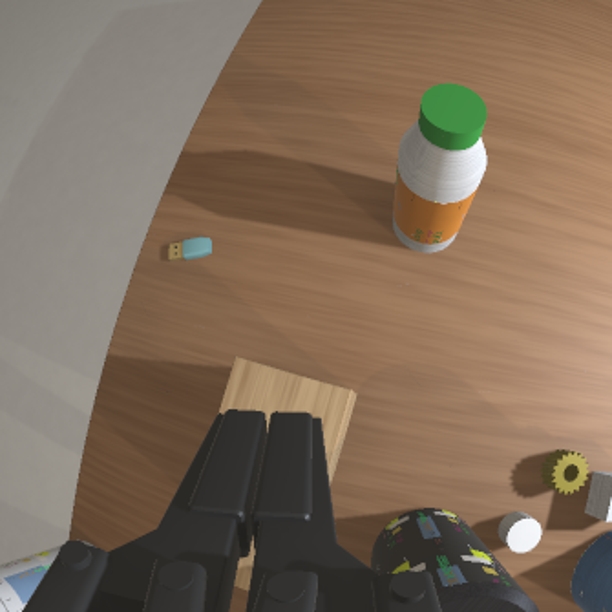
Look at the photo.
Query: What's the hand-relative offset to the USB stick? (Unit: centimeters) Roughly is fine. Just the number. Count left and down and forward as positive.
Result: [8, -2, 20]
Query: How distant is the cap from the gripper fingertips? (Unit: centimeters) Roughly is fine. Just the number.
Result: 20
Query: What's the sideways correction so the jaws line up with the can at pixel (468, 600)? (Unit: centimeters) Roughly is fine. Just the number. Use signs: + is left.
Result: -6
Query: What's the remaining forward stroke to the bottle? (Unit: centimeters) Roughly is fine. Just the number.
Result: 11
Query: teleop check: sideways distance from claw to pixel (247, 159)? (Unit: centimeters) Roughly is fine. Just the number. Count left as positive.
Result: 4
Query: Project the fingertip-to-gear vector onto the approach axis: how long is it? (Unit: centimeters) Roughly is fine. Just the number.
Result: 9
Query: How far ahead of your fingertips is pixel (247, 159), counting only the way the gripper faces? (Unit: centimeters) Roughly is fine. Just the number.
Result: 24
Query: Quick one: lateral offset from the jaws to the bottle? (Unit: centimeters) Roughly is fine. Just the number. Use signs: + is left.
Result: -7
